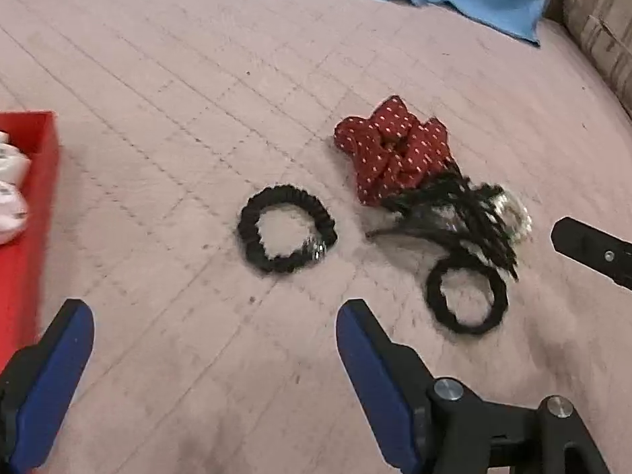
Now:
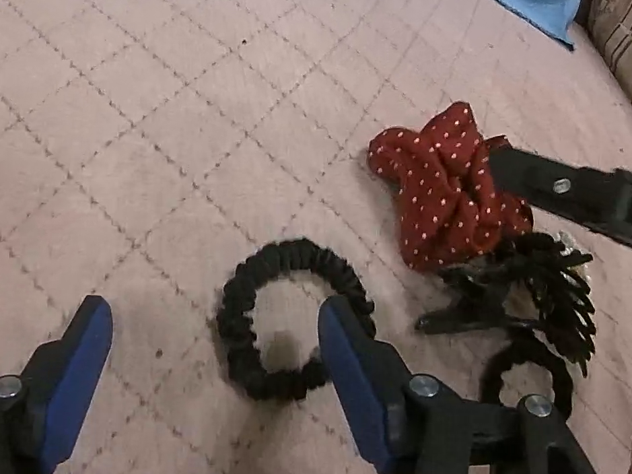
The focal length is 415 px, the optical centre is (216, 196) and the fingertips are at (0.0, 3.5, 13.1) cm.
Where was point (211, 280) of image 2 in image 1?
[233, 209]
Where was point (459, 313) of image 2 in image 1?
[396, 227]
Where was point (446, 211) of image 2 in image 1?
[381, 163]
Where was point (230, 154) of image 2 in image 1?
[242, 141]
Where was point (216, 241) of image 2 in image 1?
[235, 188]
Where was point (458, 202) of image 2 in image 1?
[389, 157]
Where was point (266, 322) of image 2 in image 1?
[267, 230]
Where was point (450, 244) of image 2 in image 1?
[384, 183]
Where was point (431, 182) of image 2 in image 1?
[371, 146]
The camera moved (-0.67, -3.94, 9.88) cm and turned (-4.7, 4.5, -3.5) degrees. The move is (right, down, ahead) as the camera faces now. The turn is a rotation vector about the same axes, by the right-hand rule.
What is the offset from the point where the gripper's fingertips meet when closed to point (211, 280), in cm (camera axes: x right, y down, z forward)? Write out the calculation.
In image 1: (233, 209)
Lens distortion: small
With the camera's turn undone = (233, 209) rotated by (4.7, -4.5, 3.5) degrees = (201, 175)
Disparity in y = 175 - 280 = -105 px
Pixels from centre = 175 - 196 = -21 px
Depth = (focal length × move down - pixels from centre × move ahead) / disparity = (415 × (-3.94) - (-21) × 9.88) / (-105) = (-1635.1 - (-207.48)) / (-105) = -1427.62 / (-105) = 13.6 cm
Right of the camera = (x - centre x) × depth / focal length = (211 - 216) × 13.6 / 415 = -0.2 cm
Down from the camera = (y - centre y) × depth / focal length = (280 - 196) × 13.6 / 415 = 2.8 cm
From the fingertips = (right, down, depth) - fingertips = (-0.2, 2.8, 13.6) - (0.0, 3.5, 13.1) = (-0.2, -0.7, 0.5) cm
Between the fingers? maybe
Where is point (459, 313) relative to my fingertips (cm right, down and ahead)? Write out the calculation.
In image 1: (396, 227)
Lens distortion: too large to triangulate
Depth by eye ≈ 13.4 cm
Right of the camera ≈ 9.3 cm
Down from the camera ≈ 4.5 cm
From the fingertips = (right, down, depth) - fingertips = (9.3, 4.5, 13.4) - (0.0, 3.5, 13.1) = (9.3, 1.0, 0.3) cm
Between the fingers? no
